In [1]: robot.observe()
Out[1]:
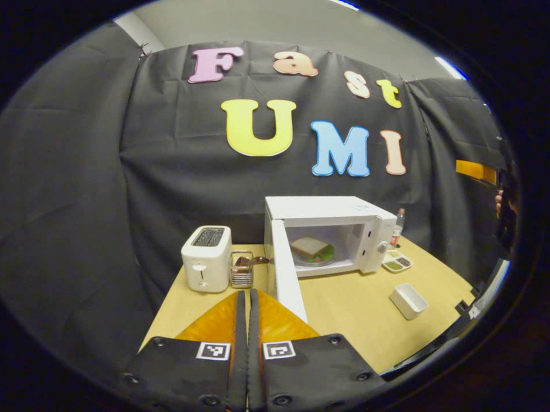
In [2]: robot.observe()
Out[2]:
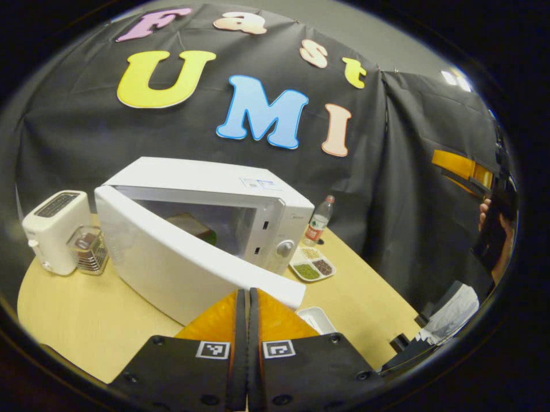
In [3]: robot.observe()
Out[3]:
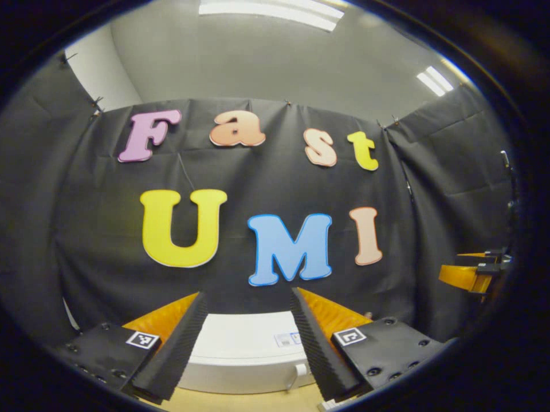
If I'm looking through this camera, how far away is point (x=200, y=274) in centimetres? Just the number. 58.5
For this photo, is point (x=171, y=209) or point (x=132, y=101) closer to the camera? point (x=171, y=209)
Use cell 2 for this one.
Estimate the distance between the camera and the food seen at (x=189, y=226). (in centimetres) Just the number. 48.9
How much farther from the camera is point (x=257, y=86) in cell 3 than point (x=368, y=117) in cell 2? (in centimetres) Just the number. 88.4
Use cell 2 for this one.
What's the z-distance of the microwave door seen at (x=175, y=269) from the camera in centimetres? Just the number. 16.8
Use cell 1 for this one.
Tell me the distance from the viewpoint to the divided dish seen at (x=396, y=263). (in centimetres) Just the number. 65.4
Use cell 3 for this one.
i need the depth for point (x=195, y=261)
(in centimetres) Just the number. 58.2
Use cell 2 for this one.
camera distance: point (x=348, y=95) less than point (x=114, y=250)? No.
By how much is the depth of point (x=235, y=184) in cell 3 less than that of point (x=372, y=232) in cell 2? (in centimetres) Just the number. 32.2
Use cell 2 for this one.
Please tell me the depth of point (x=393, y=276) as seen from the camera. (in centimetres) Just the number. 92.7
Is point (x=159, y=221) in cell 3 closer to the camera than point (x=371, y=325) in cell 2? No.
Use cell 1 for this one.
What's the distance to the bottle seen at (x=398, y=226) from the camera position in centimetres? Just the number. 77.2
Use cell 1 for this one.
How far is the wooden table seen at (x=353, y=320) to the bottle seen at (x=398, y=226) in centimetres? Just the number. 60.3
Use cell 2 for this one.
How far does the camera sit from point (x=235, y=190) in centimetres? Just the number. 35.6
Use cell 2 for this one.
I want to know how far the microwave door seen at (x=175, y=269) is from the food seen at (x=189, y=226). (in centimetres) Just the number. 35.1
